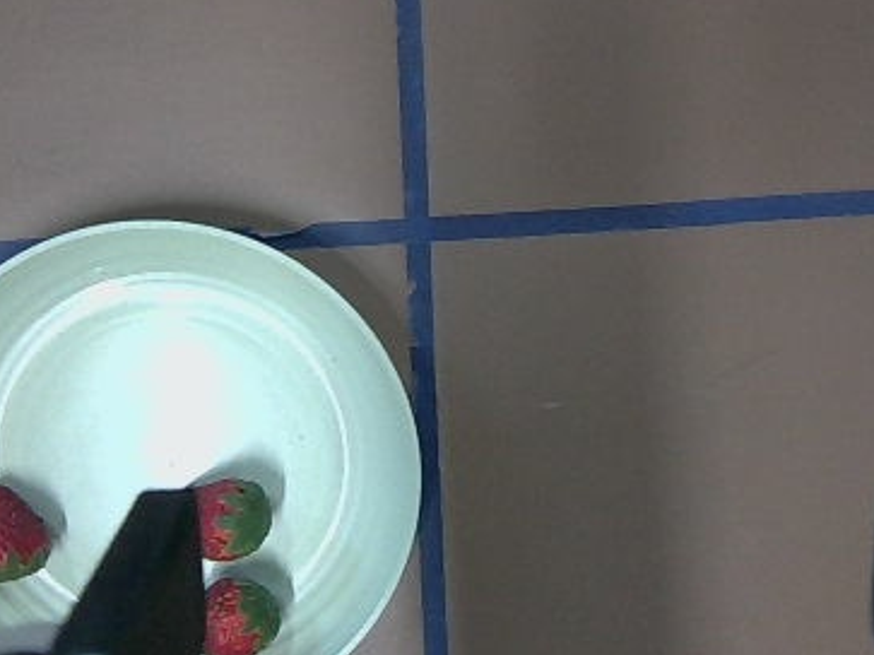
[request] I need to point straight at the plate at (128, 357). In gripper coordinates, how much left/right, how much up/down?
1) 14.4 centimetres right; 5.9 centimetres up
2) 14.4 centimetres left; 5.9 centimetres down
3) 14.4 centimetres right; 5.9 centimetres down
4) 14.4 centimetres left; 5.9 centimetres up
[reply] 2
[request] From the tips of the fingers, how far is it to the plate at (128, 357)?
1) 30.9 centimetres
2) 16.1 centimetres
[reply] 1
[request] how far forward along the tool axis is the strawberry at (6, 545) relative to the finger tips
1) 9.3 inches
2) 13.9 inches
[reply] 1
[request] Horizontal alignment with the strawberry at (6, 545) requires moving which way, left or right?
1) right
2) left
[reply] 2
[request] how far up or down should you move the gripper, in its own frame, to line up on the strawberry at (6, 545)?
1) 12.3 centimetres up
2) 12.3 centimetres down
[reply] 2
